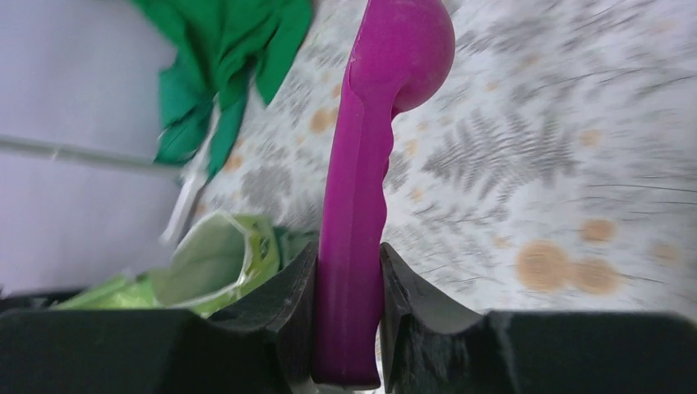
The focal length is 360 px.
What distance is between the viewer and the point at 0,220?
0.641m

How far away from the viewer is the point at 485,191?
36.6 centimetres

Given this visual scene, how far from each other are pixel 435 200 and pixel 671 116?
8.37 inches

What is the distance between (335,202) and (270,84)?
575 mm

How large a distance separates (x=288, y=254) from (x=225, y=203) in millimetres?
358

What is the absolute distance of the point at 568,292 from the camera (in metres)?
0.309

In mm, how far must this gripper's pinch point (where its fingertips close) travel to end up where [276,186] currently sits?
483

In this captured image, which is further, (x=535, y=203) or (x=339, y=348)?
(x=535, y=203)

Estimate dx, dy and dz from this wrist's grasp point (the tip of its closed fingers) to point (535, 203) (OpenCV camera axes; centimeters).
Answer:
(17.4, -1.6, 18.4)

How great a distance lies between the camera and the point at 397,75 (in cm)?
13.5

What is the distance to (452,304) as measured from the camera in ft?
0.259

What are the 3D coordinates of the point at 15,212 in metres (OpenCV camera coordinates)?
(-0.624, 0.021, 0.652)

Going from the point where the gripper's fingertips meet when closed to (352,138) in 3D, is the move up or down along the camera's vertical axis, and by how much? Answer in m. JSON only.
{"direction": "up", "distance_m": 0.041}

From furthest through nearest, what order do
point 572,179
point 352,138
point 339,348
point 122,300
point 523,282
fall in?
point 122,300
point 523,282
point 572,179
point 352,138
point 339,348

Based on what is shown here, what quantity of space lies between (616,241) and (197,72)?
27.18 inches

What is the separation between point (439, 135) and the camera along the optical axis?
0.408 m

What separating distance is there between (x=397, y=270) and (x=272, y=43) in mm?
635

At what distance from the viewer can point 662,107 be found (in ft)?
0.904

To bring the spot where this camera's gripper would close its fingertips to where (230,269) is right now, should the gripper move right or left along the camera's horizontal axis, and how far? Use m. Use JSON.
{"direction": "left", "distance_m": 0.141}

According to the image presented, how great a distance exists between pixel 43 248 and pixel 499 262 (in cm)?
83.4

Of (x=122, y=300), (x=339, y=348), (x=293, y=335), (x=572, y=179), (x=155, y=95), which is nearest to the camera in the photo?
(x=293, y=335)

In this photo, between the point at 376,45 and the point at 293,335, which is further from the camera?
the point at 376,45

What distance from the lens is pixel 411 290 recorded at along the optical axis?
8.8 centimetres

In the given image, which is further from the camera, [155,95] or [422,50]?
[155,95]

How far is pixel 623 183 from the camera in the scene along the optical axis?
0.948 feet

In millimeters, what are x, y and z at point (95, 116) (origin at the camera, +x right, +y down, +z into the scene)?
(-509, -169, 699)

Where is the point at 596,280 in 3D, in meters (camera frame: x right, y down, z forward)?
(0.206, 0.067, 0.296)
